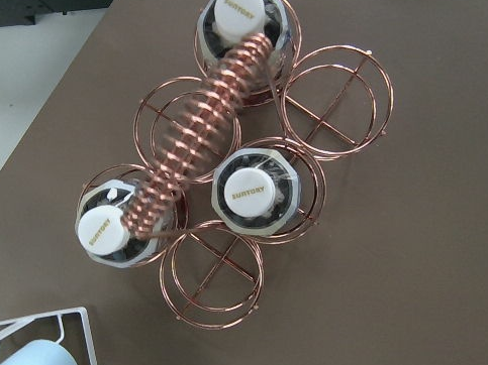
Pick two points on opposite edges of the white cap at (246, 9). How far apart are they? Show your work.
Real size ≈ 3.6 cm
Edge pixels: (216, 20), (264, 4)
Size in pixels = √((264 - 216)² + (20 - 4)²) = 51 px
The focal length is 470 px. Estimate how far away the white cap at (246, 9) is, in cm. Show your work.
Distance from the camera = focal length × real size / size in pixels = 470 × 3.6 / 51 = 33.2 cm
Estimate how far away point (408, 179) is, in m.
0.48
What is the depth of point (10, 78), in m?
1.41
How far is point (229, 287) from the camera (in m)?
0.51
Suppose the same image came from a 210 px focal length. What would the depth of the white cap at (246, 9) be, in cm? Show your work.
Distance from the camera = focal length × real size / size in pixels = 210 × 3.6 / 51 = 14.8 cm
